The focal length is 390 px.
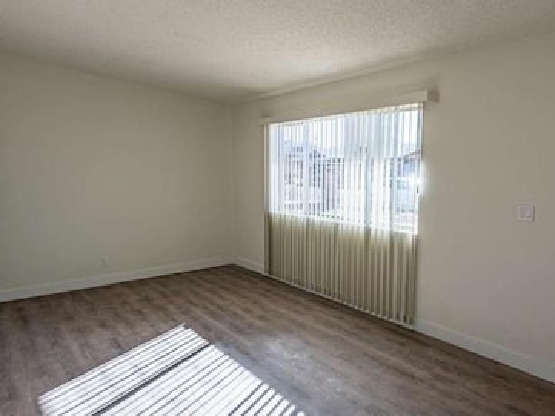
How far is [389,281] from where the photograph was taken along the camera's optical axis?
3669 millimetres

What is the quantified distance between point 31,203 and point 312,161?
3.14m

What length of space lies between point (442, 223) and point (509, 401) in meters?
1.43

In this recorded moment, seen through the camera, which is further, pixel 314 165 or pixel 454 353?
pixel 314 165

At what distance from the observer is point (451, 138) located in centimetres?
308

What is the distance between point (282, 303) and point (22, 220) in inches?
117

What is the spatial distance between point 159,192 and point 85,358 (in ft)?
8.87

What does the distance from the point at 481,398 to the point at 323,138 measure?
296 cm

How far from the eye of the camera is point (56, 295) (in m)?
4.85

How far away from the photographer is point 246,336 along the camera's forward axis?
3517 mm

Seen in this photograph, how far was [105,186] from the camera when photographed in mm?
5160

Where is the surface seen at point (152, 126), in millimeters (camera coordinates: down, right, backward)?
(-1069, -1571, -5437)

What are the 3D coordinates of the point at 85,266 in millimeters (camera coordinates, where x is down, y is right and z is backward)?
(717, -2266, -5113)

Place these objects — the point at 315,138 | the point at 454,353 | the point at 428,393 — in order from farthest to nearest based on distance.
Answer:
the point at 315,138, the point at 454,353, the point at 428,393

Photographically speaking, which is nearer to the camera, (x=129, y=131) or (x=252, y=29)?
(x=252, y=29)

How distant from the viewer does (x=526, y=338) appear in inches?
104

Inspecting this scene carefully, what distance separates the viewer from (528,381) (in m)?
2.52

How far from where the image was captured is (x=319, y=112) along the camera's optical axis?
435 cm

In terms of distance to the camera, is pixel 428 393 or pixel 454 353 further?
pixel 454 353

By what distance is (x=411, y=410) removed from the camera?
230cm

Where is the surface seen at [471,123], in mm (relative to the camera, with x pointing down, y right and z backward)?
(-678, 1568, -2928)

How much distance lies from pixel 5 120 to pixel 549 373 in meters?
5.55

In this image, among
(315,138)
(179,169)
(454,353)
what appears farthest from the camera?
(179,169)
